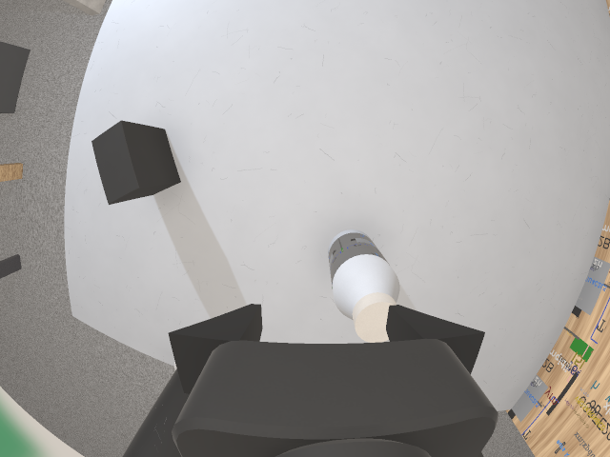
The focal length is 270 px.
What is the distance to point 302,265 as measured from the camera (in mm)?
302

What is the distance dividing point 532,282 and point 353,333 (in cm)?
27.6

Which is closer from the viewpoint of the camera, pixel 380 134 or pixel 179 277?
pixel 380 134

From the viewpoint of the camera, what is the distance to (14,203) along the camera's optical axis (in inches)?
48.45

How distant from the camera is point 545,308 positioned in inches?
12.02

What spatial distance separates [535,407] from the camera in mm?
301

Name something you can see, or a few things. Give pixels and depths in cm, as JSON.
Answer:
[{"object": "bottle", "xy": [362, 284], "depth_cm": 17.6}, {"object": "box", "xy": [134, 161], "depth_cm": 20.6}]

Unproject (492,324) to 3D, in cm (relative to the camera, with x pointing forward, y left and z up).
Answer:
(31.2, -26.8, -13.7)

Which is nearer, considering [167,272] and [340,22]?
[340,22]

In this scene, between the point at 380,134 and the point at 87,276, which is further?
the point at 87,276

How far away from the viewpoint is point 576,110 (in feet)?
0.78

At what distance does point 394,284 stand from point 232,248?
18.7 centimetres

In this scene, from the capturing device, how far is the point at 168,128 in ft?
0.90

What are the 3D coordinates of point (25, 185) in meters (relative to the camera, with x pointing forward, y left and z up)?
(1.196, 1.983, 0.307)

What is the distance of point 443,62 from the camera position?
244mm

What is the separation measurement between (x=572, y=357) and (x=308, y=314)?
0.47 meters

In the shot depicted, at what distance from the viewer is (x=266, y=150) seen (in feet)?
0.91

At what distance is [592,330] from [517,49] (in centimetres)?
44.8
